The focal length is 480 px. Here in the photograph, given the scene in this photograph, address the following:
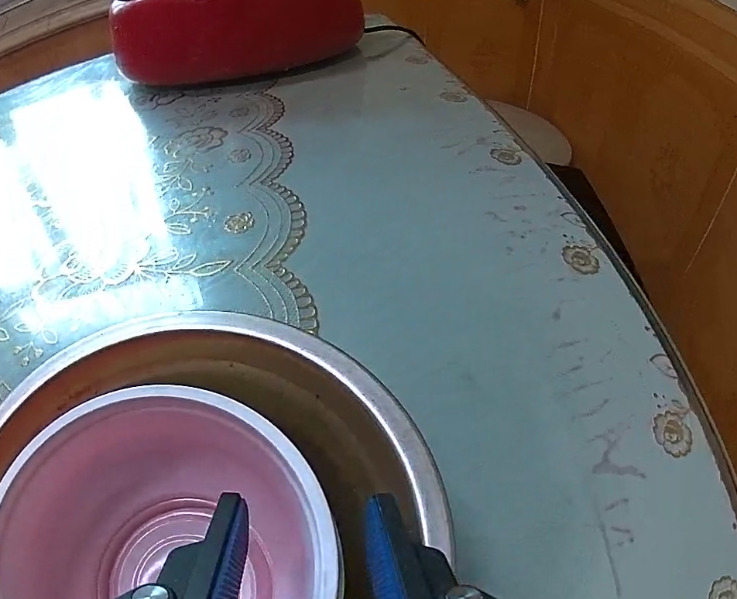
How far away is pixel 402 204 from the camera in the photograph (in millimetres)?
323

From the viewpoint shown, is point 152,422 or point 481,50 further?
point 481,50

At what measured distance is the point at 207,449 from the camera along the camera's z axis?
148mm

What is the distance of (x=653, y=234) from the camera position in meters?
1.049

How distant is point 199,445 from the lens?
14.9 centimetres

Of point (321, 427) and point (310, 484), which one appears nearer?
point (310, 484)

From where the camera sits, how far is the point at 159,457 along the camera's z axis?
0.150 metres

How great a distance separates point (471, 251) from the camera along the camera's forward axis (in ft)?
0.953

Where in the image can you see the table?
(471, 243)

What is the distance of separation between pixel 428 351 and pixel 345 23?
446mm

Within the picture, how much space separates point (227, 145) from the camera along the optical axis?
0.388 m

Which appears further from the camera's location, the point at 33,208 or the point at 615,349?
the point at 33,208

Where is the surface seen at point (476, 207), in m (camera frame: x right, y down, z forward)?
(0.076, -0.065, 0.324)

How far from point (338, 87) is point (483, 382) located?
1.228ft

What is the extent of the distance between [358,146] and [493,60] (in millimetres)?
1323

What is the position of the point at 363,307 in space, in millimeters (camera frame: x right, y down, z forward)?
(-3, 4, 257)

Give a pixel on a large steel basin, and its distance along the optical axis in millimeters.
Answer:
(393,429), 141 millimeters

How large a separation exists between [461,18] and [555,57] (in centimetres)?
31.1

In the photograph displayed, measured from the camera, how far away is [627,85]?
3.333 ft
